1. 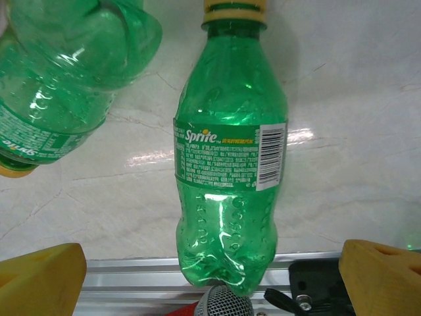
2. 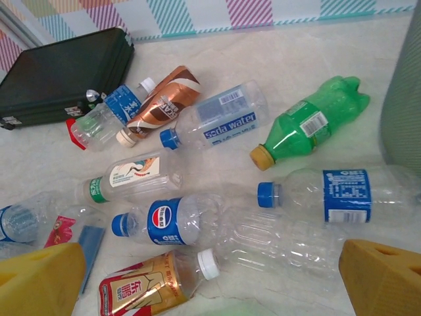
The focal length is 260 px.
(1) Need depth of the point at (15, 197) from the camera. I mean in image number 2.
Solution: 47.8 cm
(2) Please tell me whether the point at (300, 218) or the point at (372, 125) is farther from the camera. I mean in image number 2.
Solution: the point at (372, 125)
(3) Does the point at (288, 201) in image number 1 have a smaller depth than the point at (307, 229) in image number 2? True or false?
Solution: true
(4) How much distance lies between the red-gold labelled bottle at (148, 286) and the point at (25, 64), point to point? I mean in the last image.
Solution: 58.9 cm
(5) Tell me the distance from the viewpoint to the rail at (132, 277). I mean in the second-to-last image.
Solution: 26.1 cm
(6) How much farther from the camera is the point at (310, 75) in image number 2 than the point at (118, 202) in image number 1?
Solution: 19.0 cm
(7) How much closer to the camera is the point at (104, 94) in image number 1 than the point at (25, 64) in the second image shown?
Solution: 45.4 cm
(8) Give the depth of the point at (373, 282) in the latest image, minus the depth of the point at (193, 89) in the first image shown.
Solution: -4.6 cm
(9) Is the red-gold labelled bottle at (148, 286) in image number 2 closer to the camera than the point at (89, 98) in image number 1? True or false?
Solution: false
